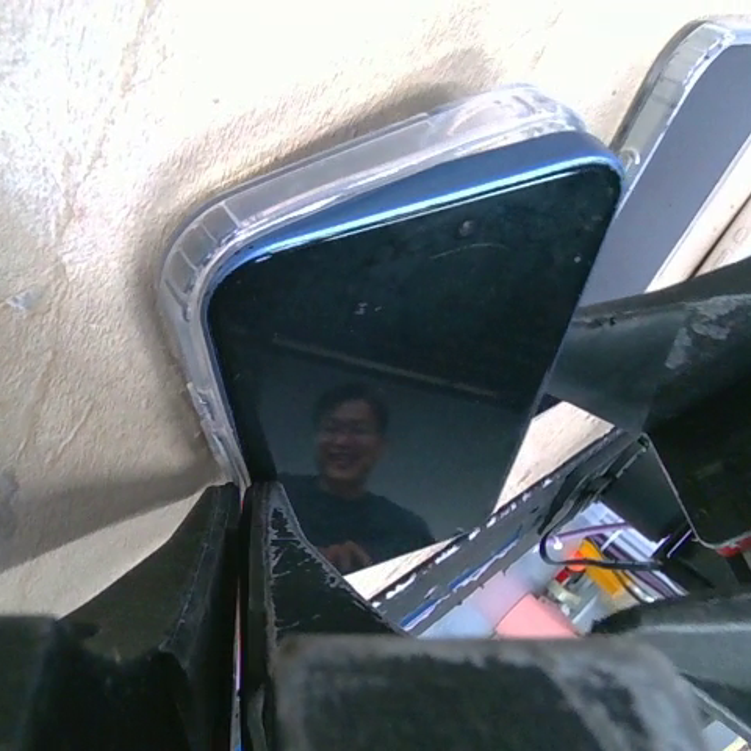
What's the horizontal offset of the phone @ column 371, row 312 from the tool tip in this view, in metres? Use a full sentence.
The side offset from the fingertips to the phone @ column 371, row 312 works out to 0.023 m right.
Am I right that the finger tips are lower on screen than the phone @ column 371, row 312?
Yes.
